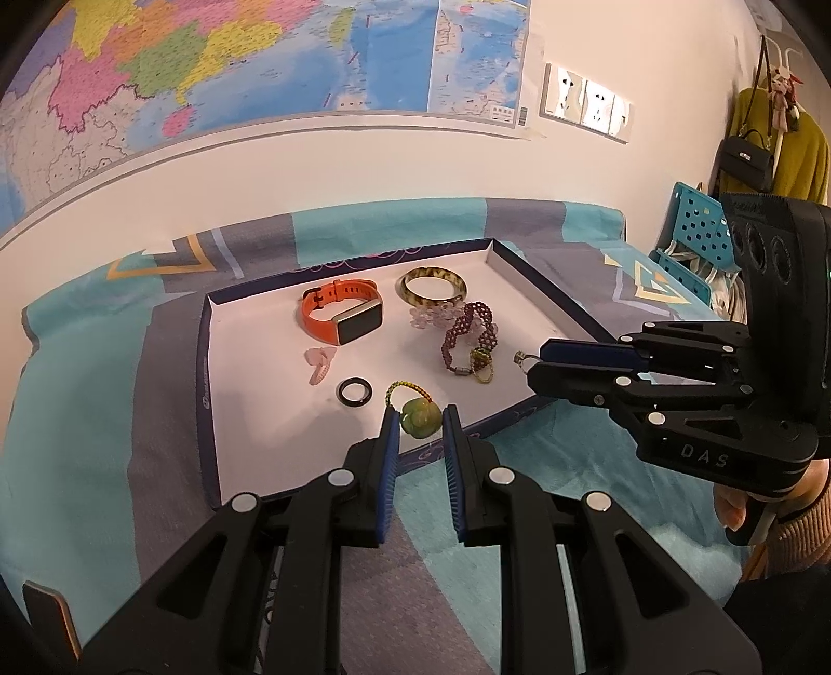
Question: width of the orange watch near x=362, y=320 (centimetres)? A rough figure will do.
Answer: 6

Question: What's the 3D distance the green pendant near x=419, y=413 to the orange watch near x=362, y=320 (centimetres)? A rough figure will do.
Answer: 13

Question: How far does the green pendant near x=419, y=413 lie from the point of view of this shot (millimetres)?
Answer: 126

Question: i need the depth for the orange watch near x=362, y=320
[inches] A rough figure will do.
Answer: 9

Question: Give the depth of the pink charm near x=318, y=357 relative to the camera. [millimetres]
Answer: 217

